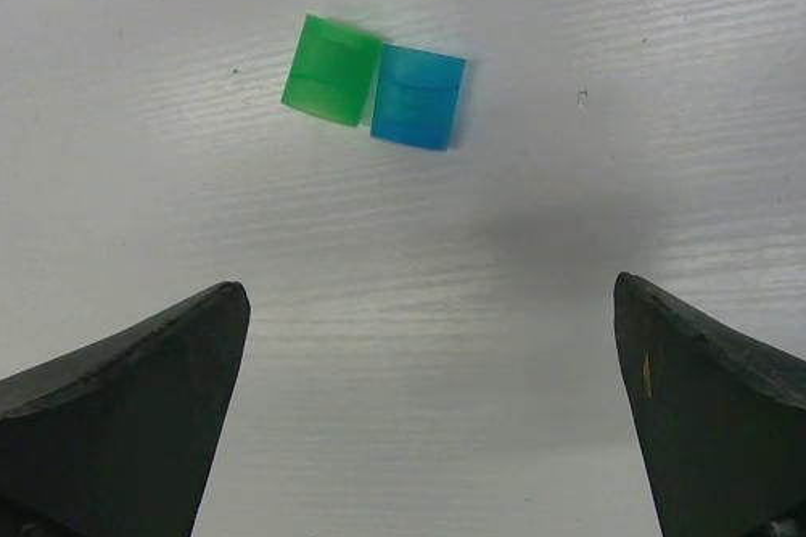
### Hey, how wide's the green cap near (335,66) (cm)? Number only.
2.6

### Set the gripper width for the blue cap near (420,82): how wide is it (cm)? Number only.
2.6

